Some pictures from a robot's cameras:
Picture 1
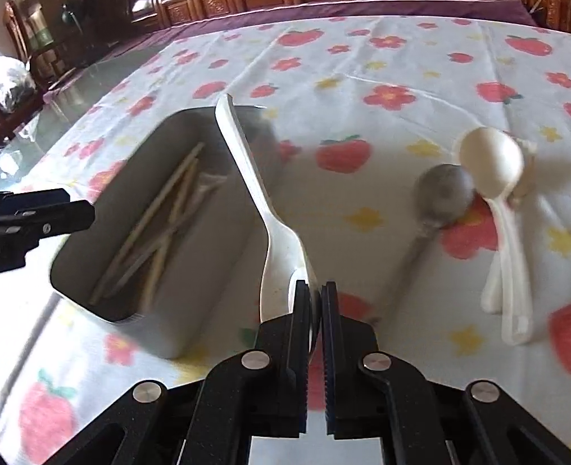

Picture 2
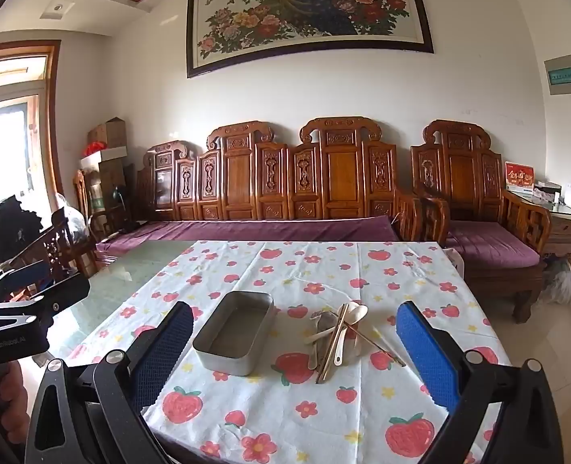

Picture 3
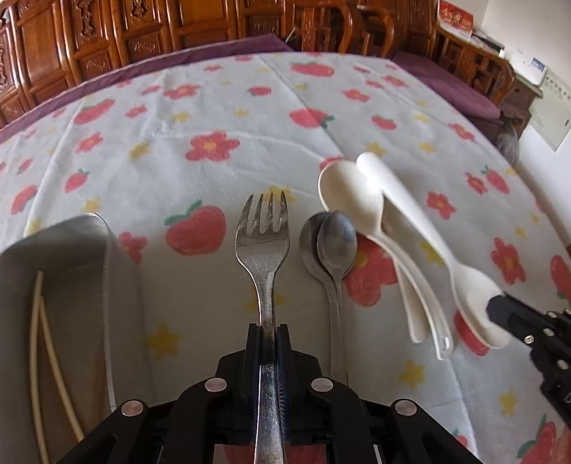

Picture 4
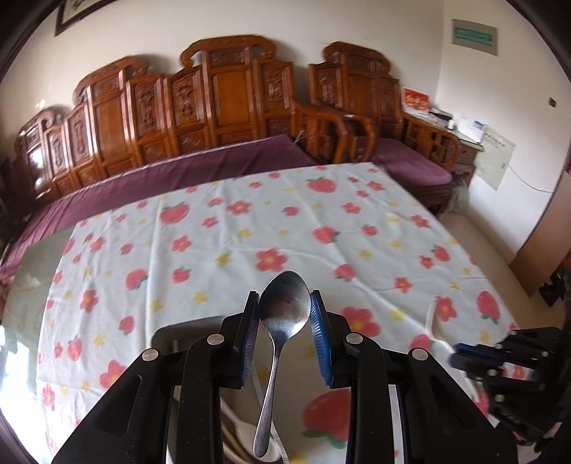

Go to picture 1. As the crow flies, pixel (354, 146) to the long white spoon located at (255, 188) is 17.3 centimeters.
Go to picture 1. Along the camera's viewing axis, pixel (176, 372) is 20.6 centimeters out.
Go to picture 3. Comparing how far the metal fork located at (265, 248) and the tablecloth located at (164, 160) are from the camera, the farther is the tablecloth.
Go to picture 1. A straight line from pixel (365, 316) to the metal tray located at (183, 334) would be 11.3 centimeters long.
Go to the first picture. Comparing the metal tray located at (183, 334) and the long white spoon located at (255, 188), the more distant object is the metal tray.
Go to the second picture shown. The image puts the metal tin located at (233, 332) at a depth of 52.1 centimeters.
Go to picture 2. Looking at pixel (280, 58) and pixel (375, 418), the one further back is pixel (280, 58).
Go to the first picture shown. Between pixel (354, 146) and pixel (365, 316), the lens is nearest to pixel (365, 316).
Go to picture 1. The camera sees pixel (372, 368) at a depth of 7.6 centimeters.
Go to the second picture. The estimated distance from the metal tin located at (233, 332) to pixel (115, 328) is 35.3 centimeters.
